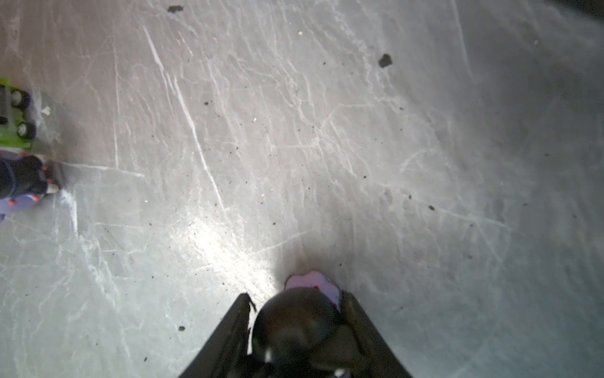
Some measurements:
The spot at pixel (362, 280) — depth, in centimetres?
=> approximately 11.1 centimetres
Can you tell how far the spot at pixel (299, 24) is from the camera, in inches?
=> approximately 4.7 inches
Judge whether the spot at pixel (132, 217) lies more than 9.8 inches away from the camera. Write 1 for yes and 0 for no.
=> 0
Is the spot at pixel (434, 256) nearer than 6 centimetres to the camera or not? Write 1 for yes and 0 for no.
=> 0
